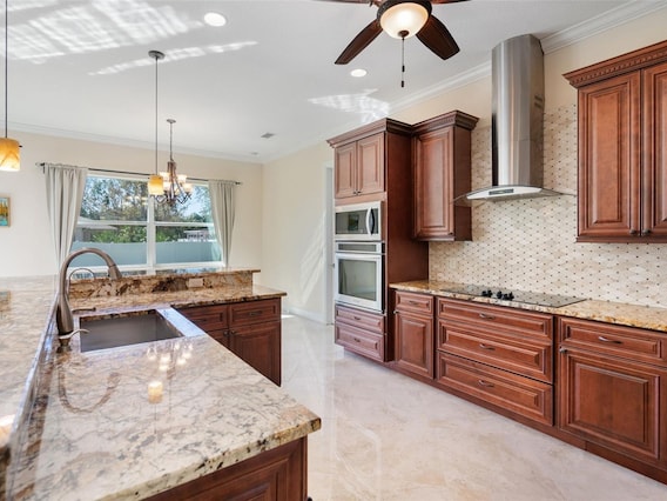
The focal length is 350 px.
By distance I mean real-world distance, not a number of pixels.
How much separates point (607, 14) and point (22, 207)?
6.76 metres

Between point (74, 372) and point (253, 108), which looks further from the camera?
point (253, 108)

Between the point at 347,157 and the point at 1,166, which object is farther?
the point at 347,157

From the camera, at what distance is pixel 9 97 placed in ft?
12.4

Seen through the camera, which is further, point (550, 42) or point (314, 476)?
point (550, 42)

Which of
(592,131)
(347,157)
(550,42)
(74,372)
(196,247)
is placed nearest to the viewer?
(74,372)

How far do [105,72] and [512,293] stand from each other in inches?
169

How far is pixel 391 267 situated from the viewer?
140 inches

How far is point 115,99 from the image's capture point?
3967mm

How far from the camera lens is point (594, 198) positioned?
8.13 ft

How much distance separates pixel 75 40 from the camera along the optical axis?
9.19ft

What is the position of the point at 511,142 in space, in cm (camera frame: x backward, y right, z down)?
(-298, 146, -89)

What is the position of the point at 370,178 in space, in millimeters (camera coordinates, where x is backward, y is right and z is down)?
(-3673, 375, -749)

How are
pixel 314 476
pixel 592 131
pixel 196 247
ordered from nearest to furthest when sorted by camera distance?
pixel 314 476, pixel 592 131, pixel 196 247

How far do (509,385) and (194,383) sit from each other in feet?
7.93

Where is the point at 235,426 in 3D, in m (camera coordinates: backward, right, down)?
(-0.87, -0.25, 0.44)

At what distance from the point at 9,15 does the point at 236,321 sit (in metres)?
2.80

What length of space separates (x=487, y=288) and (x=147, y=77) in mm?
3908

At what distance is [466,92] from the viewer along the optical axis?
3.60 meters

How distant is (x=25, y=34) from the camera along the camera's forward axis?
8.85 ft

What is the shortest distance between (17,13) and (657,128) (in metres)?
4.36

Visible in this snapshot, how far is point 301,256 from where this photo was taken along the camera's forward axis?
6.04 m

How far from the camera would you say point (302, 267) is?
237 inches
